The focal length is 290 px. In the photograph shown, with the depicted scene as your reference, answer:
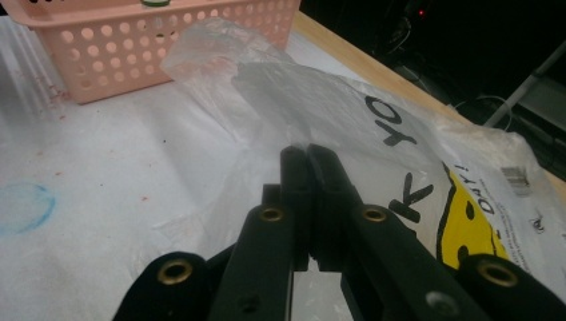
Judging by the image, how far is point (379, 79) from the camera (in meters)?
0.439

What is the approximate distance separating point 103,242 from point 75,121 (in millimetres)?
133

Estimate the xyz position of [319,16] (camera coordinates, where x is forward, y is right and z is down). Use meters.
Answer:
(1.374, 0.177, -0.681)

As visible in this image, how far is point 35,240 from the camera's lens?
0.193m

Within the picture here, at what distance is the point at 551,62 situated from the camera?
117.3cm

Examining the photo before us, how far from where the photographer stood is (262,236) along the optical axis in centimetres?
6.4

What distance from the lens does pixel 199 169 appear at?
254 millimetres

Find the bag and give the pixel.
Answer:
(314,106)

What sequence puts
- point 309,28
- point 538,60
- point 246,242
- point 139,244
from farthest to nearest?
1. point 538,60
2. point 309,28
3. point 139,244
4. point 246,242

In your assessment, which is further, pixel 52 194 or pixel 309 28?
pixel 309 28

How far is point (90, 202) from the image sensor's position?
0.217 meters

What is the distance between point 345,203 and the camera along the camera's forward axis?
0.078 metres

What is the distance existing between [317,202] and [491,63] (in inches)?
67.62

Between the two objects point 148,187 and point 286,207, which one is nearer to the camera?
point 286,207

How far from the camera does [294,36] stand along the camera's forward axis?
17.66 inches

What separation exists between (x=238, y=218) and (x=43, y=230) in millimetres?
133

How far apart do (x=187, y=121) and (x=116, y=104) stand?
72mm

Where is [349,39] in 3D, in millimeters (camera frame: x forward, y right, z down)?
(1432, 329, -597)
